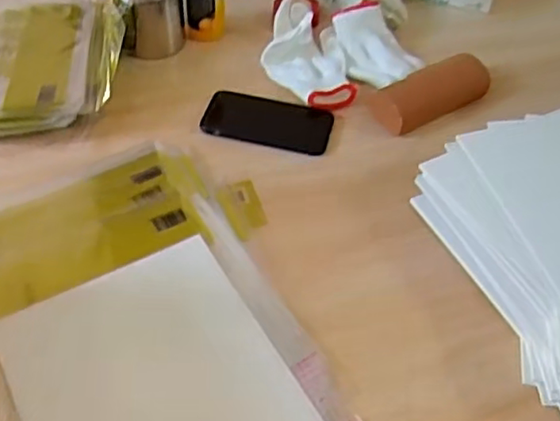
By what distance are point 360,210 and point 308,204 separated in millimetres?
54

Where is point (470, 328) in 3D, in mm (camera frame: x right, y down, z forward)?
(176, 109, 588)

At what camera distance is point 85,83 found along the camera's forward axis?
735 millimetres

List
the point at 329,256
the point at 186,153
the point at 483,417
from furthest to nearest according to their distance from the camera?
the point at 186,153
the point at 329,256
the point at 483,417

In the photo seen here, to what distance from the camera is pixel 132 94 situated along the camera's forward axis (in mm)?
776

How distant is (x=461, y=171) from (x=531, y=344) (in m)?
0.174

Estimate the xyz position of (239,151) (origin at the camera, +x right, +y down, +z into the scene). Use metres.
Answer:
(-0.045, -0.067, 0.715)

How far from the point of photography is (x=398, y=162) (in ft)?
2.315

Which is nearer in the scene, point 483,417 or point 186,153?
point 483,417

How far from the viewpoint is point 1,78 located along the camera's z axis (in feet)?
2.409

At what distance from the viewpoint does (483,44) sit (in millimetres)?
904

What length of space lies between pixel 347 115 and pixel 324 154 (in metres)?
0.065

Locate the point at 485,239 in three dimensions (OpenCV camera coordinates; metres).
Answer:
(0.194, 0.027, 0.603)

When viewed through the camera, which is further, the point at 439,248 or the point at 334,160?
the point at 334,160

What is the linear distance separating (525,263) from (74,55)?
561 mm

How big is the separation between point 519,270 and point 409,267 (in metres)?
0.103

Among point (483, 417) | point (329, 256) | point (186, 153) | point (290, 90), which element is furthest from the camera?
point (290, 90)

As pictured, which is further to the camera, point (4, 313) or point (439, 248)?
point (439, 248)

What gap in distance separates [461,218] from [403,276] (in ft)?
0.265

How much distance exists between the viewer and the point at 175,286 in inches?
22.50

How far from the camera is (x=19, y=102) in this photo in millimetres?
716

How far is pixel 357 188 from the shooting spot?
0.683m

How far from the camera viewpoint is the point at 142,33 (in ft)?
2.635
